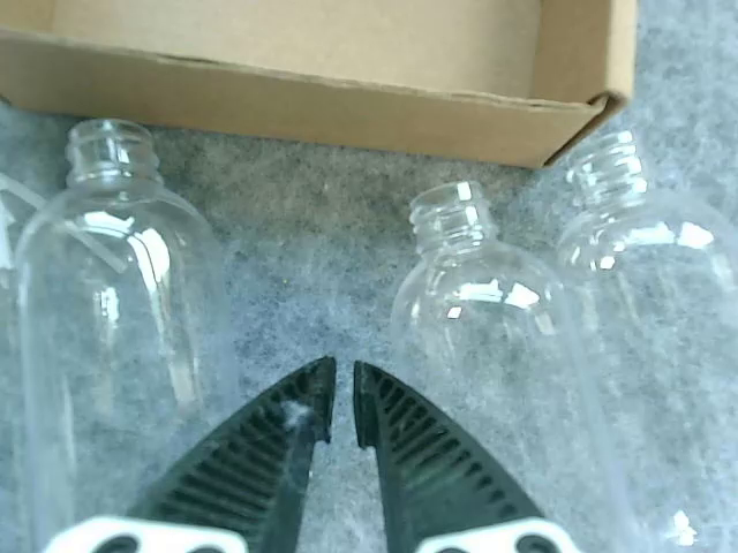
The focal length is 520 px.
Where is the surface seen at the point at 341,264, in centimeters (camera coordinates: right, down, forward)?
(-1.1, -0.3, 14.2)

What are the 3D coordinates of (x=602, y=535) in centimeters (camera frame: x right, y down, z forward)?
(5.7, 6.6, 13.4)

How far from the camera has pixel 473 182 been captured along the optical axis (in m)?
0.15

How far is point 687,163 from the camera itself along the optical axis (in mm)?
152

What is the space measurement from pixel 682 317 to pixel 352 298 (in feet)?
0.30

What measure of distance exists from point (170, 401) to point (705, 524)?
0.468 feet

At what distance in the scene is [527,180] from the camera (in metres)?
0.15

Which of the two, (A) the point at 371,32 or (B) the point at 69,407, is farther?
(A) the point at 371,32

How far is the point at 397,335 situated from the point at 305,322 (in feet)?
0.08

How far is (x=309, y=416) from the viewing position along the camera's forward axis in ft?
0.34

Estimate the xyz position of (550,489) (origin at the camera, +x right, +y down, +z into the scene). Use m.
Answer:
(0.044, 0.055, 0.135)

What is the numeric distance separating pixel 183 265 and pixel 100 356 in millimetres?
31

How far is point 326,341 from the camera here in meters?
0.14

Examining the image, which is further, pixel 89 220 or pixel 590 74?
pixel 89 220

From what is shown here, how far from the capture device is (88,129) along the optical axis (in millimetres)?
135

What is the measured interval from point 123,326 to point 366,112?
0.08 m

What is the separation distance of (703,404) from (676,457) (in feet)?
0.05

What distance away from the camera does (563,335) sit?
0.466 ft

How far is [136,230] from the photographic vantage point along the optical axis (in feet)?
0.45

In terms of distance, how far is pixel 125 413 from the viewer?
0.433 ft

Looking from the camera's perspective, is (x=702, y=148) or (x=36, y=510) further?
(x=702, y=148)
